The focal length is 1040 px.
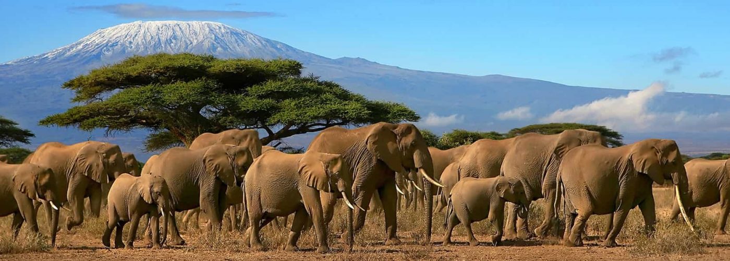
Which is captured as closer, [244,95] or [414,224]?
[414,224]

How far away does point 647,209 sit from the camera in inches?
618

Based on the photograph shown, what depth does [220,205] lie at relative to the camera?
1628 cm

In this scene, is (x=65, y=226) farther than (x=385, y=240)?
Yes

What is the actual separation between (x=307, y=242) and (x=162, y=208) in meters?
2.14

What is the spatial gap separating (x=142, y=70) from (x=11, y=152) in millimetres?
13311

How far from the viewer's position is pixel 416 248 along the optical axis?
14.3 metres

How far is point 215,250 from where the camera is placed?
1462 centimetres

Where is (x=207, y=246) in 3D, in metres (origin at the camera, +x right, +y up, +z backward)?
(-2.26, -1.66, -14.93)

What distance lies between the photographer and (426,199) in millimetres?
17062

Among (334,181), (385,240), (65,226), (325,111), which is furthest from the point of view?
(325,111)

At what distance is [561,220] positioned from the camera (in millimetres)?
17219

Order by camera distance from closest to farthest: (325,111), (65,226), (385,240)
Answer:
1. (385,240)
2. (65,226)
3. (325,111)

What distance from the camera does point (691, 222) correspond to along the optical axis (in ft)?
58.1

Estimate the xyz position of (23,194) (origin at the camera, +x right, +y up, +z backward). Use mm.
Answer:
(-5053, -952, -15430)

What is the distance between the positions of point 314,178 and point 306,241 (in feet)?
5.81

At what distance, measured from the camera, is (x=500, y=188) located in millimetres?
15578

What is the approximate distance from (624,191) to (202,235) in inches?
245

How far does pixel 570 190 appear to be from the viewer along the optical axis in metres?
15.6

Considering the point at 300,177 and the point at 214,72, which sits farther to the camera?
the point at 214,72

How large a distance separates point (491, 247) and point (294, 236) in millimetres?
3102

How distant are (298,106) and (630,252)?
82.4ft

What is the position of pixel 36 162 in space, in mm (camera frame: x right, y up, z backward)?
(-6182, -603, -19625)
